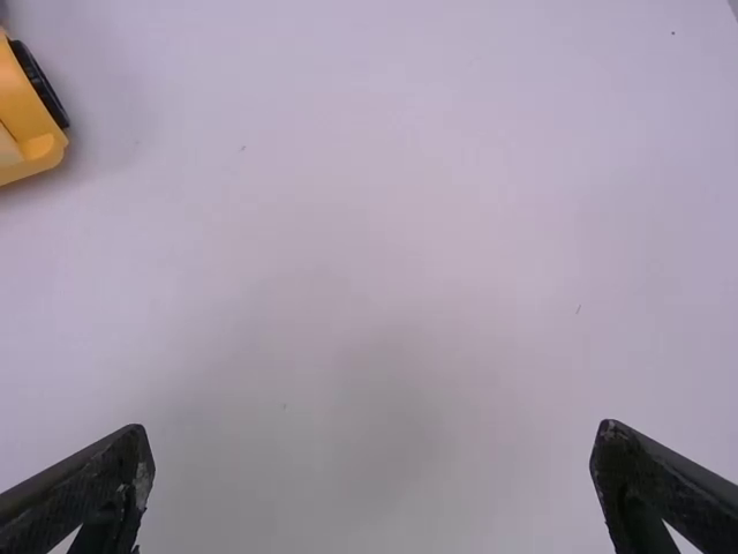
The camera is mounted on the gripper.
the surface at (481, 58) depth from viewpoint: 210mm
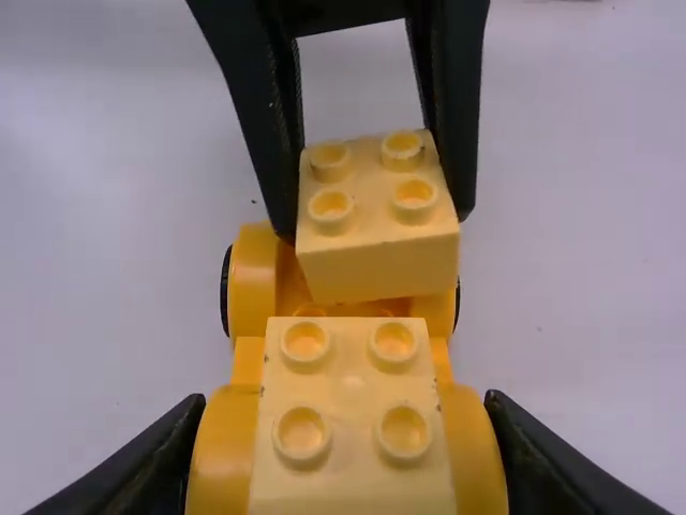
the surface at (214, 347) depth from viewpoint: 121mm
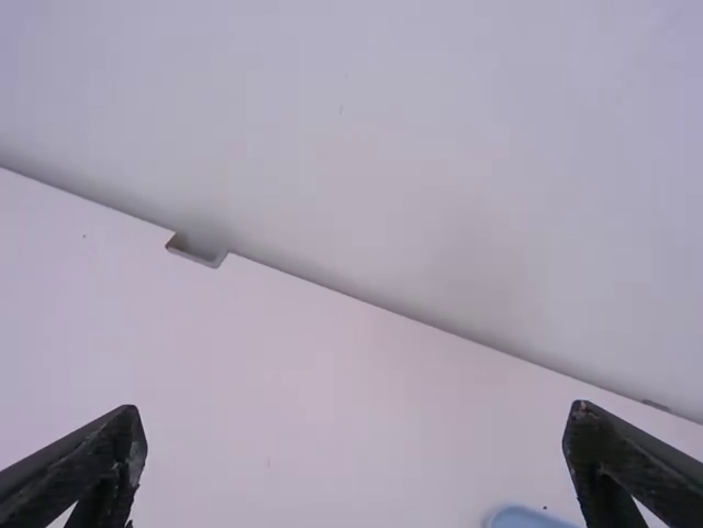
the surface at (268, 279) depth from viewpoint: 485mm
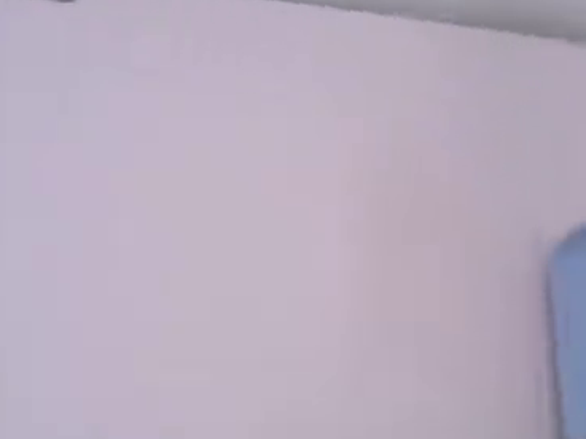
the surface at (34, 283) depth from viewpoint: 322mm
